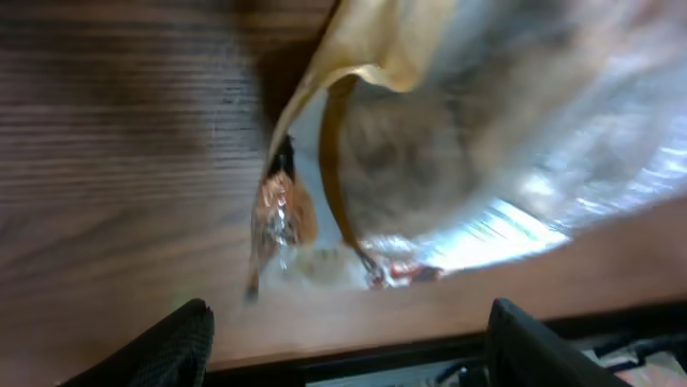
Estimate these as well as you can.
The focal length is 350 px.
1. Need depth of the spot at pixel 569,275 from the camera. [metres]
Roughly 0.226 metres.
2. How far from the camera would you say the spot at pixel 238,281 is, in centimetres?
Looks like 15.9 centimetres.
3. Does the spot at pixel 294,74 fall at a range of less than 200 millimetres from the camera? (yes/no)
yes
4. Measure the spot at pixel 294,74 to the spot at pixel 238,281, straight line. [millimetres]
Close to 108 millimetres.
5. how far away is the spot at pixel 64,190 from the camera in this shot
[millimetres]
Roughly 100 millimetres.
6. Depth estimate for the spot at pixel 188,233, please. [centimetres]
Its depth is about 12.6 centimetres.
